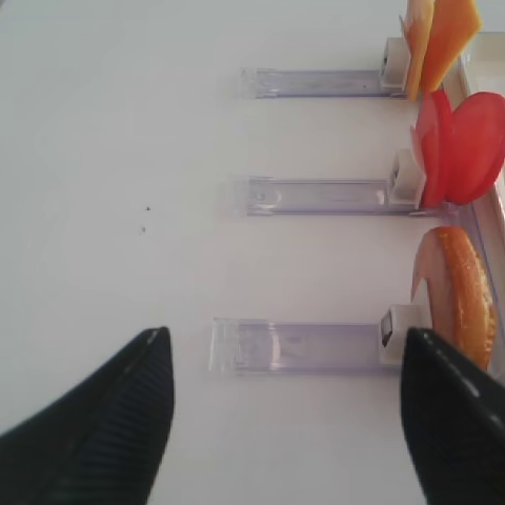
(1) In the direction the fingers point, how far is the cheese @ <456, 23> ahead of the jaws?
Solution: 33.3 cm
(2) tell me up or down in the wrist image to point at the cheese @ <456, 23>
Solution: up
(3) i need the depth for the red tomato slice @ <482, 120>
Solution: 34.7 cm
(4) Which way must you shift to be aligned with the red tomato slice @ <482, 120>: left or right?
Solution: right
(5) Is the cheese @ <456, 23> located at the right of the gripper, in this picture? Reply YES or NO.
Solution: YES
